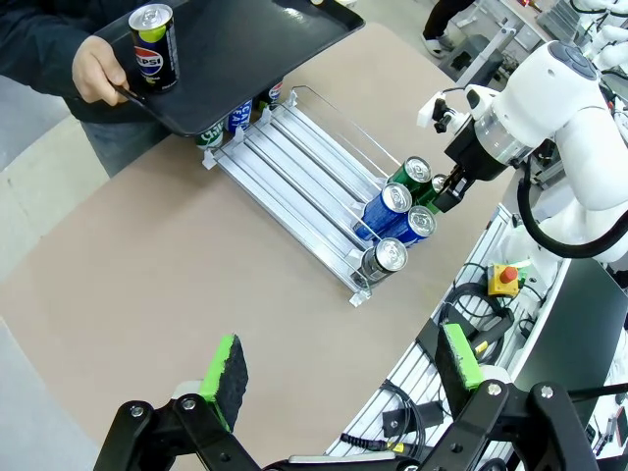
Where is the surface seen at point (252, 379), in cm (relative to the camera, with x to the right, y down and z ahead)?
(-9.6, 21.9, 52.8)

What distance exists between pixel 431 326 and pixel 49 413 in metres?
1.463

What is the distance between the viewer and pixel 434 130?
810 millimetres

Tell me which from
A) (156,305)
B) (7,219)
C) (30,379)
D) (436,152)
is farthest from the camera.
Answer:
(7,219)

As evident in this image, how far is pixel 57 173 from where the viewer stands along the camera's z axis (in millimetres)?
1369

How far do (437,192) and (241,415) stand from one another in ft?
1.560

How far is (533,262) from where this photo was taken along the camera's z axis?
0.820 metres

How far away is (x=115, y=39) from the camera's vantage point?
0.435 m

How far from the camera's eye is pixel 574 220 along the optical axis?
0.694 m

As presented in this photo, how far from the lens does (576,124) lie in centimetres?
32.8

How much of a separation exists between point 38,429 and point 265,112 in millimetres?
1500

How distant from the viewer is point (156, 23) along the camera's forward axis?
13.31 inches

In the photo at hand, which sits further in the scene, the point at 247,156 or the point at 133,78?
the point at 247,156

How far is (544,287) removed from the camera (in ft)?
2.828

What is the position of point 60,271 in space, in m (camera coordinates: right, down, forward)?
(-0.427, 0.052, 0.492)

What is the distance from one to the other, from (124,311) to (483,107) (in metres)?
0.612

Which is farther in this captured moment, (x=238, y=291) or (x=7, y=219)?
(x=7, y=219)

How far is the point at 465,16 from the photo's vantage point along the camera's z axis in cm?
270.3

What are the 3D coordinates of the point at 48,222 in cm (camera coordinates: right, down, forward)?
(-119.5, -8.3, 129.1)

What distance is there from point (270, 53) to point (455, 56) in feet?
6.940

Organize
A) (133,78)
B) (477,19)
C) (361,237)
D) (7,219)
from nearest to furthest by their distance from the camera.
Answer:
(133,78) → (361,237) → (7,219) → (477,19)

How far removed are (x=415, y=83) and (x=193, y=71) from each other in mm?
613

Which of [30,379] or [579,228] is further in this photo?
[30,379]
